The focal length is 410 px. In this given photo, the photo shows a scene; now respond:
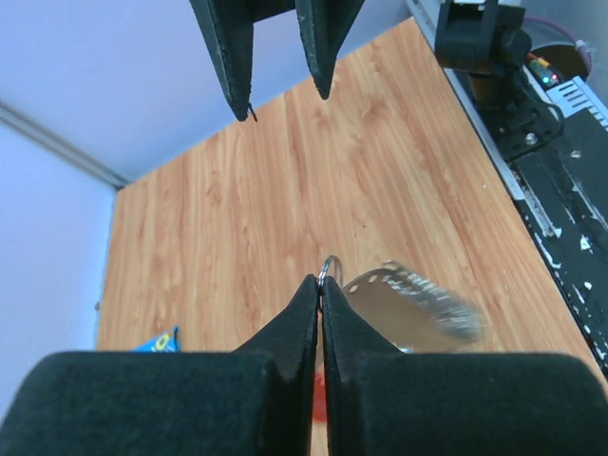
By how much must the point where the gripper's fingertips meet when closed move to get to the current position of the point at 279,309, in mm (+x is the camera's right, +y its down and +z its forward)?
(-39, 90, 410)

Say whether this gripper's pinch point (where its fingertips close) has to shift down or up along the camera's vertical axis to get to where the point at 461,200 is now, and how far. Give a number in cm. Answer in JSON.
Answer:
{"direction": "up", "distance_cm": 5.3}

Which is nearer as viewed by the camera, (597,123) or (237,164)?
(597,123)

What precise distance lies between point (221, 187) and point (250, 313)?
0.262m

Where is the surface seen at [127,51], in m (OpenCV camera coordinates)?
(-0.311, -0.311, 0.737)

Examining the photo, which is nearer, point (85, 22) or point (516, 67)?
point (516, 67)

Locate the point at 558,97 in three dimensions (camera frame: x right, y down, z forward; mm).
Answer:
(307, -158, 480)

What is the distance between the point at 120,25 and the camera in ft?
2.288

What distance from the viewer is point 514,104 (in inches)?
19.31

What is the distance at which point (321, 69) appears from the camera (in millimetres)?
142

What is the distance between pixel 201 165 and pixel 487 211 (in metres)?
0.542

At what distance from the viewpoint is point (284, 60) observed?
30.78 inches

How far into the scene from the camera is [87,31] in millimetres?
701

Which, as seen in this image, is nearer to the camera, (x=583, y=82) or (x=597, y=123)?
(x=597, y=123)

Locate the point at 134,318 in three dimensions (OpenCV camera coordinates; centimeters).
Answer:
(-28.9, 15.5, 71.0)

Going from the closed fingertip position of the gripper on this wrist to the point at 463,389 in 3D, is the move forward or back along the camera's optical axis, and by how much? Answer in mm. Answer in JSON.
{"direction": "back", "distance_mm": 117}

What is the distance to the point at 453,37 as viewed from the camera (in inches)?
16.73

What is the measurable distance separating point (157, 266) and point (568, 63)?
2.285 feet

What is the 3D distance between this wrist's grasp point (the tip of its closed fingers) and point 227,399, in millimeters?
117

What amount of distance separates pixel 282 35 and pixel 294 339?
754 millimetres

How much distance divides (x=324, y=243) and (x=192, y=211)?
305 mm

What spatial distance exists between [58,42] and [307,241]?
21.65 inches

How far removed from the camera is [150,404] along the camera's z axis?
0.107 feet

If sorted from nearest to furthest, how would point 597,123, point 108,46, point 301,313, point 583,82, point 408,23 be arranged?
1. point 301,313
2. point 597,123
3. point 583,82
4. point 408,23
5. point 108,46

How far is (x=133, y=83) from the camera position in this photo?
0.785m

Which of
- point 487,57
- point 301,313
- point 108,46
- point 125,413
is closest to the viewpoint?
point 125,413

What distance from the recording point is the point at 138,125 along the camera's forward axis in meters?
0.862
